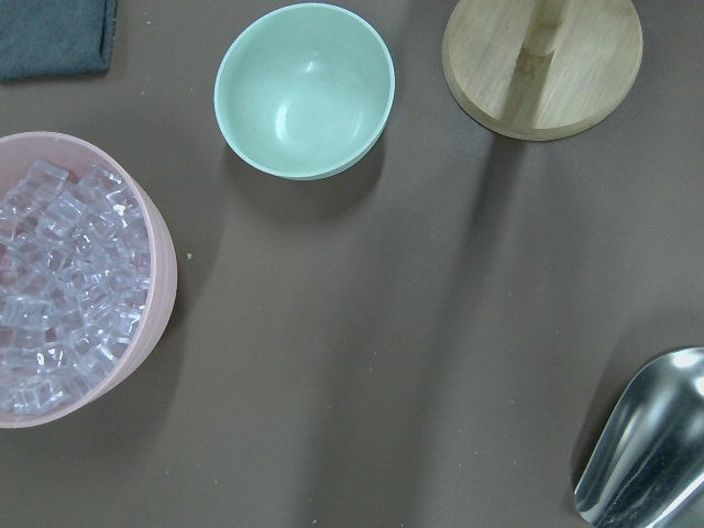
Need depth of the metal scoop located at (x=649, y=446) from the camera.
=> 13.1 in or so.
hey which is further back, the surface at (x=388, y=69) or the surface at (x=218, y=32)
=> The surface at (x=218, y=32) is more distant.
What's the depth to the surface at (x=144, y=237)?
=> It's about 14.5 in away.
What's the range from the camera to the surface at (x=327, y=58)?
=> I'd say 16.2 in.
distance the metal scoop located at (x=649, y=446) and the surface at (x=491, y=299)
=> 5.5 in
